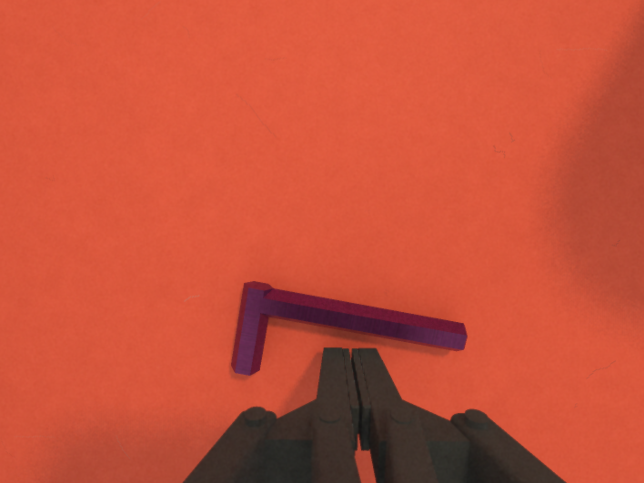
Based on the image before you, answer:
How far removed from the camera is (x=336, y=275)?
4.45 inches

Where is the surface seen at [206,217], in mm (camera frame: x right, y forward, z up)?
(-35, 111, 7)

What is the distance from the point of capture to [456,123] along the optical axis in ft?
0.350

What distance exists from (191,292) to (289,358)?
0.038 metres

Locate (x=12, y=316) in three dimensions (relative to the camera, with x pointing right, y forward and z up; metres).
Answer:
(-0.100, 0.116, -0.024)

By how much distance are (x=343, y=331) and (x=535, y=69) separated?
96mm

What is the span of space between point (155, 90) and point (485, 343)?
0.127m

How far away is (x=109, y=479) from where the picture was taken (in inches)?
4.87

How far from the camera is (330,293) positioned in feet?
0.374

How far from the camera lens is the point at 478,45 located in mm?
104

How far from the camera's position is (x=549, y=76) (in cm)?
10.5

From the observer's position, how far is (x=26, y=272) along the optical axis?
114 millimetres

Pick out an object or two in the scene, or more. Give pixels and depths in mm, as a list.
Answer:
- hex key (330, 316): 107 mm

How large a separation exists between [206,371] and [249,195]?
0.194 feet

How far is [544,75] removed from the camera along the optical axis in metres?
0.105
